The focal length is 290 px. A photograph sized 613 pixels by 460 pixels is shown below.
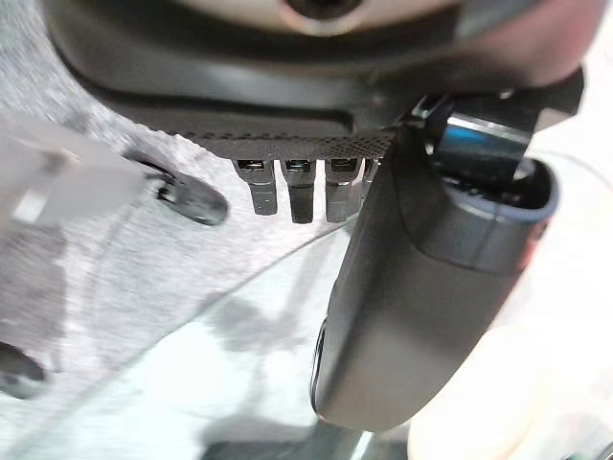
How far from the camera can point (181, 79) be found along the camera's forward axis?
0.162ft

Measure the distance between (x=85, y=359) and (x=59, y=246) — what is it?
0.753 feet

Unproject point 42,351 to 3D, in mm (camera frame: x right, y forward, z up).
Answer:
(-533, 556, -208)

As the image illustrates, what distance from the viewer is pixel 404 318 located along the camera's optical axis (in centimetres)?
6.2

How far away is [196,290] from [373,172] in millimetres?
558

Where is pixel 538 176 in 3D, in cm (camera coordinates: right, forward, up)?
(4.2, 5.6, 1.3)

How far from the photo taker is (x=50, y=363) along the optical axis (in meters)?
0.564

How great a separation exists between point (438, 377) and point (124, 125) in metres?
0.627

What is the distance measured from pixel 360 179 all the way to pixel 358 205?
0.080 feet

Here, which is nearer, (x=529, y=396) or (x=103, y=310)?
(x=529, y=396)

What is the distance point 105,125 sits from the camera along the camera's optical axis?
0.511 metres

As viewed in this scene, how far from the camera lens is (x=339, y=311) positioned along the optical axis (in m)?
0.077

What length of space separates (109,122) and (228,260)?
0.320m

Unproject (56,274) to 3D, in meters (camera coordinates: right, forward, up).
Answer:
(-0.489, 0.542, -0.060)

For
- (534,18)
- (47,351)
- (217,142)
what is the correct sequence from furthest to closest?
1. (47,351)
2. (217,142)
3. (534,18)

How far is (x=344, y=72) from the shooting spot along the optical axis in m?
0.047

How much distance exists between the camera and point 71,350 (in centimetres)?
57.0

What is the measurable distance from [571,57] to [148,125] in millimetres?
79

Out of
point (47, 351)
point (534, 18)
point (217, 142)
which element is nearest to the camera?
point (534, 18)

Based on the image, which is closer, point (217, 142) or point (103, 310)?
point (217, 142)

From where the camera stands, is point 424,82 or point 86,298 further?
point 86,298

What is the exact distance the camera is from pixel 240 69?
0.154ft

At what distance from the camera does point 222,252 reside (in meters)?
0.609
